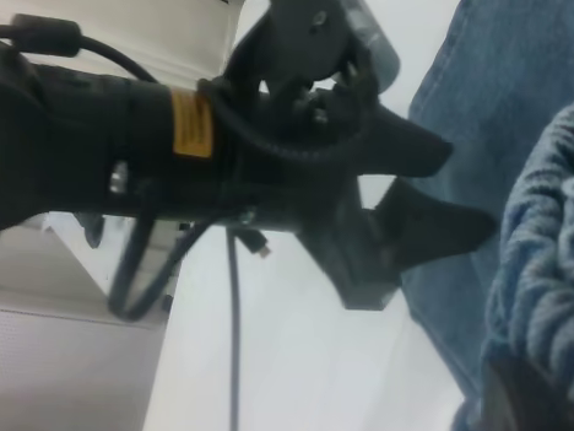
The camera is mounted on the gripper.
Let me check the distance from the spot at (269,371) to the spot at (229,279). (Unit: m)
0.145 metres
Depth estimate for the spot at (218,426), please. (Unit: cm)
73.2 centimetres
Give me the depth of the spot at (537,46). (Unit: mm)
391 millimetres
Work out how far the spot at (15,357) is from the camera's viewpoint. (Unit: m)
2.986 metres
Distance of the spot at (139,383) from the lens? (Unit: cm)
323.1 centimetres
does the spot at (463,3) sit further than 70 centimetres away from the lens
nope
